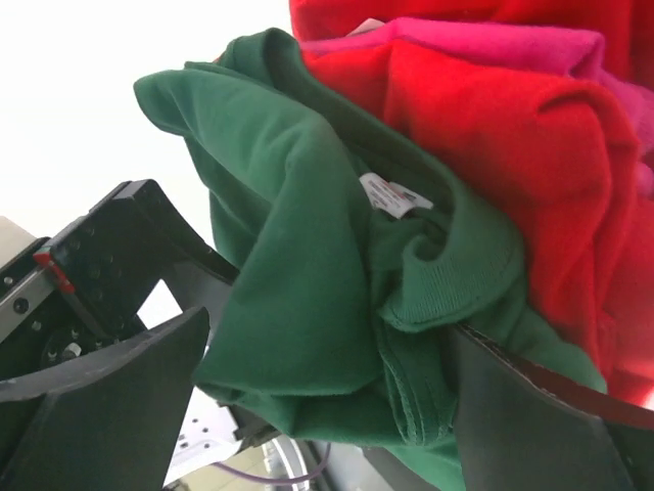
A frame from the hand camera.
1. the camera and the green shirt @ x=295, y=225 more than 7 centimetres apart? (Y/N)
Y
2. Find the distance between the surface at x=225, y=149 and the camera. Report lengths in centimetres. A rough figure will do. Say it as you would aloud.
Sixteen centimetres
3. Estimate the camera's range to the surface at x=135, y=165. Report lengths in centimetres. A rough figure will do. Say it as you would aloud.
Sixty-seven centimetres
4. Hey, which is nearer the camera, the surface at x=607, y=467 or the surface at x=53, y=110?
The surface at x=607, y=467
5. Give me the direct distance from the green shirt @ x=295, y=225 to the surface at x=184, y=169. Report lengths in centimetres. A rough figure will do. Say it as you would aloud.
Sixty-seven centimetres
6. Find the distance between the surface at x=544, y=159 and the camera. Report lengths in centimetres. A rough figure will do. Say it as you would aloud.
Ten centimetres
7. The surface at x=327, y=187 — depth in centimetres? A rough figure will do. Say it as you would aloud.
Twelve centimetres
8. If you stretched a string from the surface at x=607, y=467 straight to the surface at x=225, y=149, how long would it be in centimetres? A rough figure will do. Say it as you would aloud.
Fifteen centimetres
